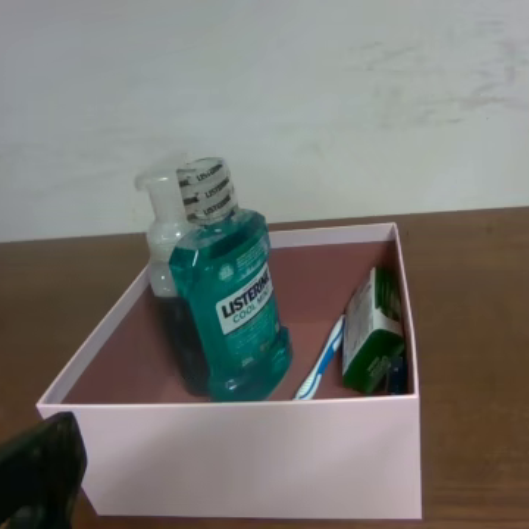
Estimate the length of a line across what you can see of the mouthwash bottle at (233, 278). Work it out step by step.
True size ≈ 6.1 cm
Opposite edges: (178, 290), (267, 272)
Size in the image = √((267 − 178)² + (290 − 272)²) = 91 px
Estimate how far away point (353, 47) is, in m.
0.535
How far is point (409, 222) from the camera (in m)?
0.596
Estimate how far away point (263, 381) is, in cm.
34.5
